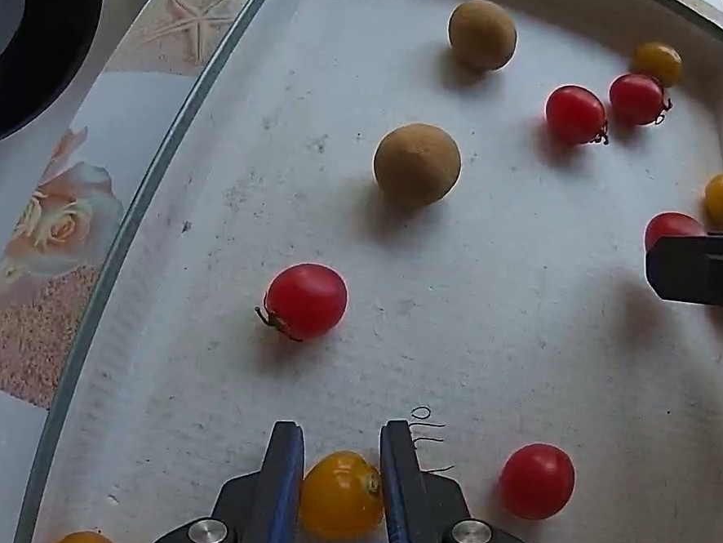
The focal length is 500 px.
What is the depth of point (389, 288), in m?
0.145
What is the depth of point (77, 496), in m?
0.116
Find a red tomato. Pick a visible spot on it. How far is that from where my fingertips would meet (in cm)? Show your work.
Where the fingertips would meet: pixel (343, 438), depth: about 13.1 cm
Red tomato: pixel (304, 303), depth: about 12.6 cm
Ahead = object depth - fingertip depth = 12.6 - 13.1 = -0.5 cm
Right of the fingertips: about -1.0 cm
Down from the fingertips: about -3.6 cm
Total distance = sqrt(ahead^2 + right^2 + down^2) = sqrt((-0.5)^2 + (-1.0)^2 + (-3.6)^2) = 3.8 cm
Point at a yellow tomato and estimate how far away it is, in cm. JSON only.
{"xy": [340, 502], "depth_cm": 10.8}
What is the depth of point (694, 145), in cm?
17.8
